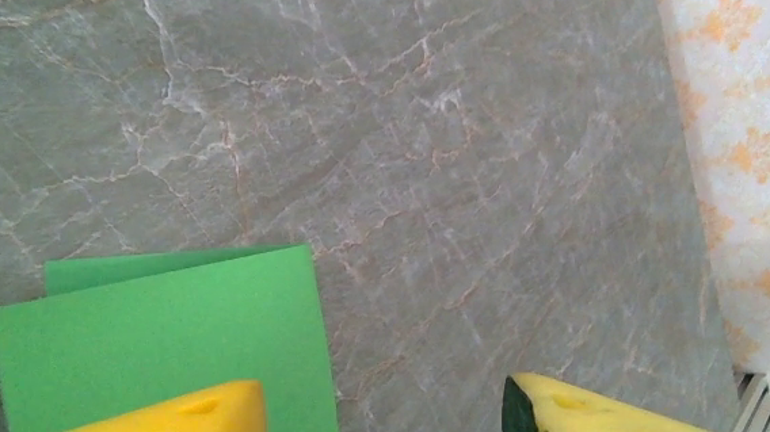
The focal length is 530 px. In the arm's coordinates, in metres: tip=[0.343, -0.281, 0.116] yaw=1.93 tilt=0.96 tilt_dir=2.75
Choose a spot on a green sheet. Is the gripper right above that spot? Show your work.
Green sheet: pixel (100, 352)
Where the gripper would land: (169, 365)
Error right in the picture: about -0.018 m
Error up in the picture: about 0.005 m
Picture right, in the arm's axes = (cos(yaw), sin(yaw)) = (cos(1.93), sin(1.93)) = (-0.352, 0.936)
Picture up, in the arm's axes = (-sin(yaw), cos(yaw)) = (-0.936, -0.352)
Move = error right * picture right + error up * picture up = -0.018 * (-0.352, 0.936) + 0.005 * (-0.936, -0.352) = (0.002, -0.019) m
Goal = tip + move = (0.343, -0.281) + (0.002, -0.019) = (0.345, -0.300) m
Length of the move = sqrt(0.002^2 + (-0.019)^2) = 0.019 m
Lined up (within 0.02 m)? 0.019 < 0.02, so yes
